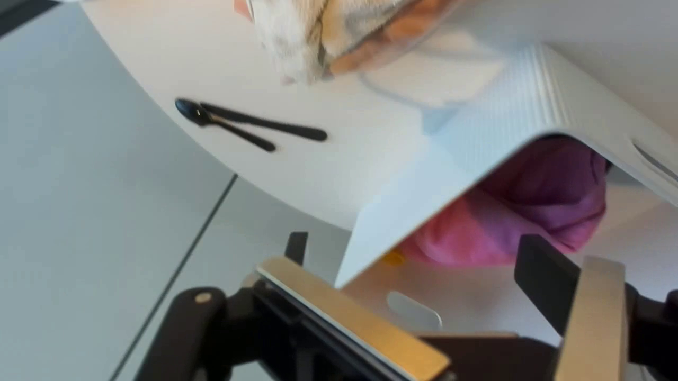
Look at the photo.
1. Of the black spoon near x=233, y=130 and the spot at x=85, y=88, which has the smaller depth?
black spoon near x=233, y=130
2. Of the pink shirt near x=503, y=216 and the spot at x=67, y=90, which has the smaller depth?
pink shirt near x=503, y=216
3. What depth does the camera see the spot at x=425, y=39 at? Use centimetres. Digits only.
41
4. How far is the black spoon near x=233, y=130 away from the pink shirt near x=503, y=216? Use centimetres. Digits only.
39
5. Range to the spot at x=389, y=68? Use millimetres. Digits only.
446
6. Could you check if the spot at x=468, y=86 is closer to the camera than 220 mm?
Nope.
